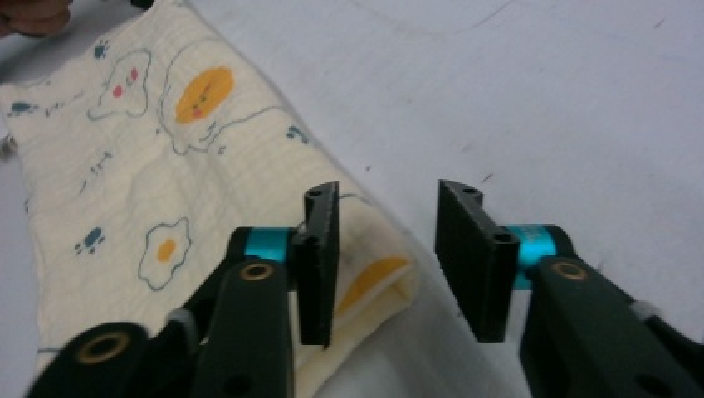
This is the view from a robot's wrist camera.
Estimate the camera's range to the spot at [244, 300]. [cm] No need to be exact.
6 centimetres.

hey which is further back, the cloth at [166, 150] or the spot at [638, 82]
The cloth at [166, 150].

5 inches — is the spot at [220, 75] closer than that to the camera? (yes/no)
No.

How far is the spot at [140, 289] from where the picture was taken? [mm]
148 millimetres.

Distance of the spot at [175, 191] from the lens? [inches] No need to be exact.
7 inches.

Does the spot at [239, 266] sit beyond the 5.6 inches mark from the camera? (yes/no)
No.

